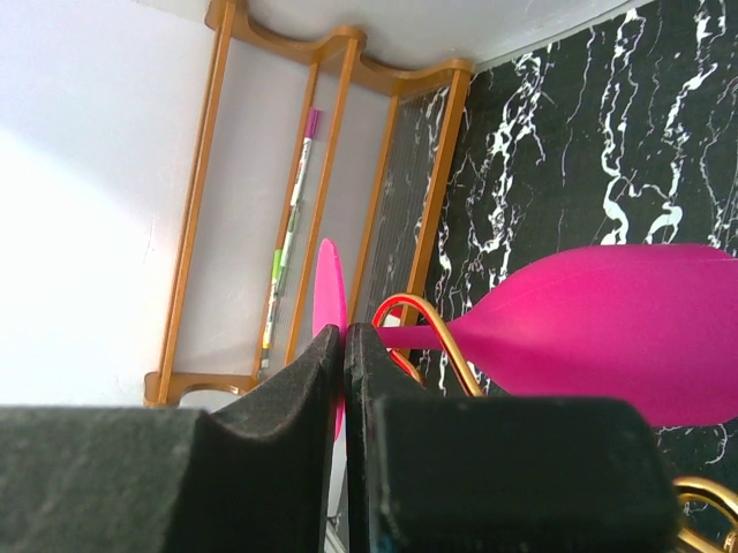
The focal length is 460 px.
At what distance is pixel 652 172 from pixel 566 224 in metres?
0.082

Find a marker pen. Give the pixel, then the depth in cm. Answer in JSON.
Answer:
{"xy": [300, 184], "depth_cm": 61.6}

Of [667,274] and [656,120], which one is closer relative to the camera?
[667,274]

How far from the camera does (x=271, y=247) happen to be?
0.678 meters

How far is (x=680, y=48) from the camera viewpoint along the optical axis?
0.343 meters

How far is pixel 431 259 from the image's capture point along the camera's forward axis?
1.933 ft

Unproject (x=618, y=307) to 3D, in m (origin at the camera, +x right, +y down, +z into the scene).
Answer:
(0.092, 0.010, 0.167)

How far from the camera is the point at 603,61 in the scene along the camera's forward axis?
39.9cm

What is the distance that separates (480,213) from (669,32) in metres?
0.232

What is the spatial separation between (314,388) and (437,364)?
47.9cm

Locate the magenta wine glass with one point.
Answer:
(600, 328)

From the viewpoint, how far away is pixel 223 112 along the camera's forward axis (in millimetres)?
603

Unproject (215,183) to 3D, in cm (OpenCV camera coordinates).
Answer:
(-21.3, -13.4, 62.3)

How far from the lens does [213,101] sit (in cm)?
51.0

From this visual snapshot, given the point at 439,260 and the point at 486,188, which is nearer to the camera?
the point at 486,188

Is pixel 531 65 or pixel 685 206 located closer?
pixel 685 206

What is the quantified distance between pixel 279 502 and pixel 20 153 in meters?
0.639

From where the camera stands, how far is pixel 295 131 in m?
0.665

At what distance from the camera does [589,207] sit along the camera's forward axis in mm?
397
